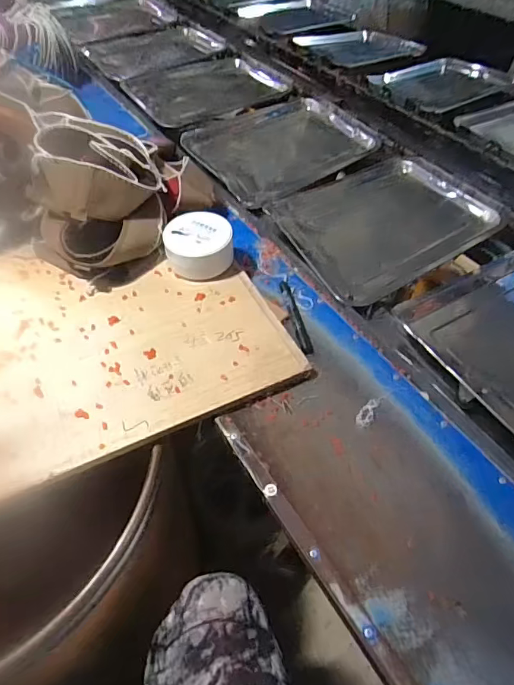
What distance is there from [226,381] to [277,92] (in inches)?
33.49

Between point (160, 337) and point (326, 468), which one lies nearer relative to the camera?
point (326, 468)

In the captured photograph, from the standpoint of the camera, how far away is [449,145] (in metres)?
0.97

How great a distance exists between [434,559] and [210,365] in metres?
0.34

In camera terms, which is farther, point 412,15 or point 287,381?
point 412,15

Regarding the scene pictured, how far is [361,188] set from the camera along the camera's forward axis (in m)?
0.88

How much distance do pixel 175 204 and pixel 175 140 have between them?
0.27 m

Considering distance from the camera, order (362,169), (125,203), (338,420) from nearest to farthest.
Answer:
1. (338,420)
2. (125,203)
3. (362,169)

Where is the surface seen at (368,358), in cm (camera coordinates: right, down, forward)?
(15.6, 2.2, 63.7)

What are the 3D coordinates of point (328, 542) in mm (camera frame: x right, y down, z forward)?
(74, 208, 473)

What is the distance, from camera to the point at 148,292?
68.0cm

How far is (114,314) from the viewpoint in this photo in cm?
64.6

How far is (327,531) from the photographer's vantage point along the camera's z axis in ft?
1.58

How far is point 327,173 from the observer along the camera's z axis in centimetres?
91.3

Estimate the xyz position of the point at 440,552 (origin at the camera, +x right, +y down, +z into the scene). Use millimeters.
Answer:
(188, 216, 468)

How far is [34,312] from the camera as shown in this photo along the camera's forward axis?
0.65 m

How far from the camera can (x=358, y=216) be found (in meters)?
0.83

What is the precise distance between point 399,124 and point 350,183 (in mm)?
291

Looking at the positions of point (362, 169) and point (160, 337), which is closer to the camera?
point (160, 337)

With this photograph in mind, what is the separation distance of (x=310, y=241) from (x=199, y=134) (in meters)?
0.37

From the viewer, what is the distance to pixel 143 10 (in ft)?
5.09

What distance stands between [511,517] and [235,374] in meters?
0.35

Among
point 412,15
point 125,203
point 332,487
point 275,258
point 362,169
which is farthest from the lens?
point 412,15
